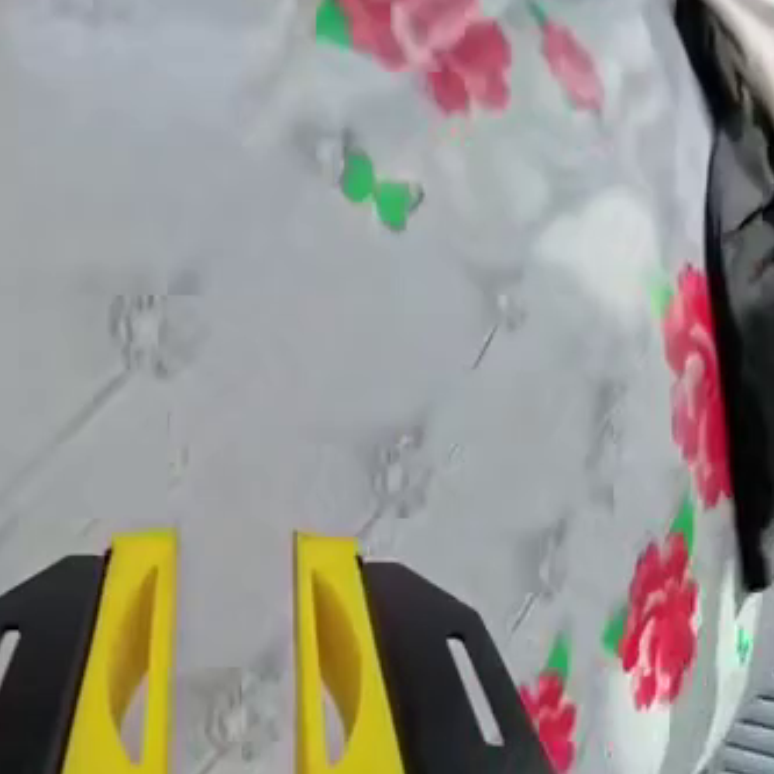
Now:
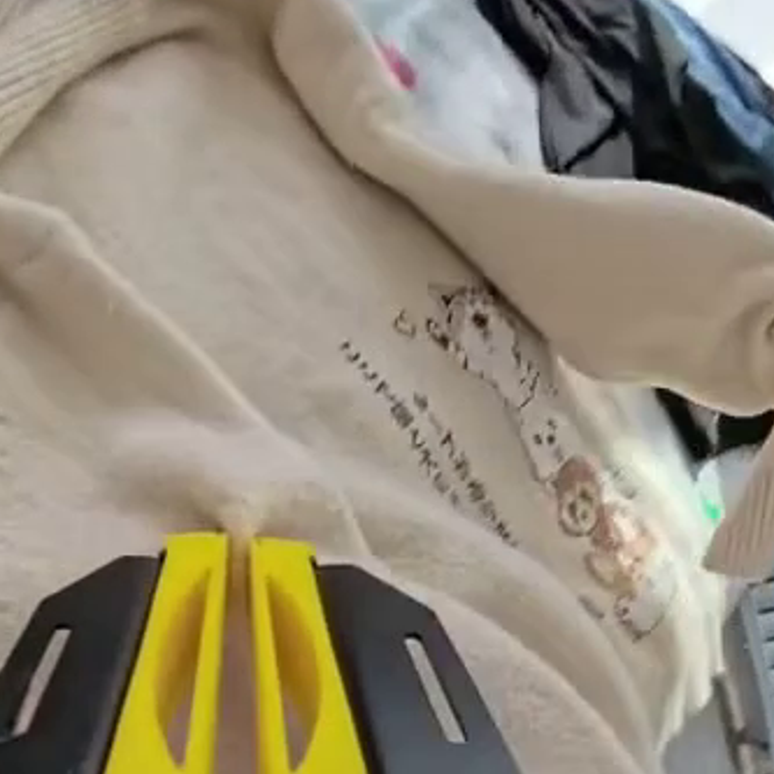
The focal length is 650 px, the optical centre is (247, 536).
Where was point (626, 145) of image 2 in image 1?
out of view
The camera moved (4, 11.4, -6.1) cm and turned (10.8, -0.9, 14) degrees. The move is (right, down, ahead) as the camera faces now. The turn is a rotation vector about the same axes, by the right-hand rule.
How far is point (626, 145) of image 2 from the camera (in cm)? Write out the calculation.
Match in image 1: out of view, so can't triangulate
Depth by eye ≈ 67.2 cm
